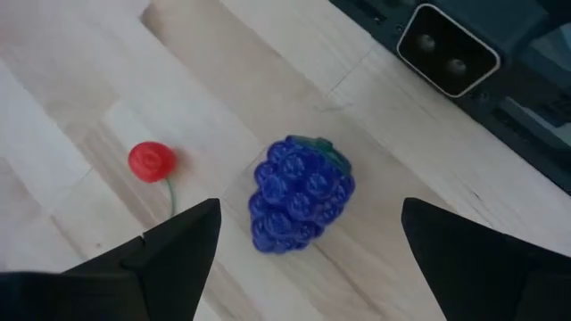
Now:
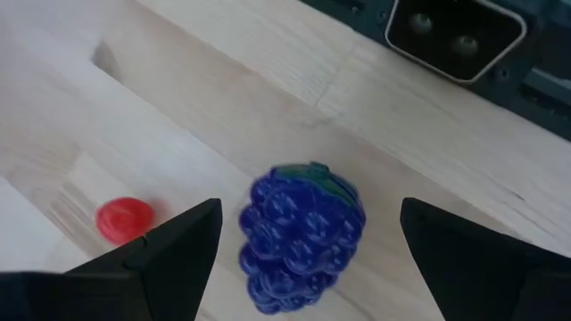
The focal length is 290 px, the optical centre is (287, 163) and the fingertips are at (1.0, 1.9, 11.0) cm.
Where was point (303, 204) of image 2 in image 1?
[309, 166]
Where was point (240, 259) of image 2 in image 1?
[249, 204]
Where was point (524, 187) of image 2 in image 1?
[482, 190]
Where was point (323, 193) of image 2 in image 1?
[326, 160]
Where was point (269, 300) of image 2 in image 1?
[267, 239]
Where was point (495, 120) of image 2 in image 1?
[470, 133]
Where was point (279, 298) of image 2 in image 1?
[276, 238]
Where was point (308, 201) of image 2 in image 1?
[313, 165]
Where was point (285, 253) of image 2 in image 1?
[288, 201]
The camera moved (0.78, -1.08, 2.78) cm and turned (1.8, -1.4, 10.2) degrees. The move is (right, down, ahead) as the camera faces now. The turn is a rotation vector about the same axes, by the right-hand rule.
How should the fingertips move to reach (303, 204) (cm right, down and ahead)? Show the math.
In image 1: (309, 166)
Lens distortion: small
Corrected for the turn = (309, 166) rotated by (-1.8, 1.4, -10.2) degrees = (317, 170)
Shift in y = 170 − 204 = -34 px
Pixels from centre = 170 − 163 = 7 px
Depth = (focal length × move down − pixels from centre × move ahead) ÷ shift = (290 × (-1.08) − 7 × 2.78) ÷ (-34) = (-313.2 − 19.46) ÷ (-34) = -332.66 ÷ (-34) = 9.8 cm
Right of the camera = (x − centre x) × depth ÷ focal length = (303 − 287) × 9.8 ÷ 290 = 0.5 cm
Down from the camera = (y − centre y) × depth ÷ focal length = (204 − 163) × 9.8 ÷ 290 = 1.4 cm
Offset = (right, down, depth) − fingertips = (0.5, 1.4, 9.8) − (1.0, 1.9, 11.0) = (-0.5, -0.5, -1.2) cm
Between the fingers? yes
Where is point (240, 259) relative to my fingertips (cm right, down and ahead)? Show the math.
In image 1: (249, 204)
Lens distortion: small
Corrected for the turn = (249, 204) rotated by (-1.8, 1.4, -10.2) degrees = (265, 219)
Shift in y = 219 − 259 = -40 px
Pixels from centre = 219 − 163 = 56 px
Depth = (focal length × move down − pixels from centre × move ahead) ÷ shift = (290 × (-1.08) − 56 × 2.78) ÷ (-40) = (-313.2 − 155.68) ÷ (-40) = -468.88 ÷ (-40) = 11.7 cm
Right of the camera = (x − centre x) × depth ÷ focal length = (240 − 287) × 11.7 ÷ 290 = -1.9 cm
Down from the camera = (y − centre y) × depth ÷ focal length = (259 − 163) × 11.7 ÷ 290 = 3.9 cm
Offset = (right, down, depth) − fingertips = (-1.9, 3.9, 11.7) − (1.0, 1.9, 11.0) = (-2.9, 2.0, 0.7) cm
Between the fingers? no
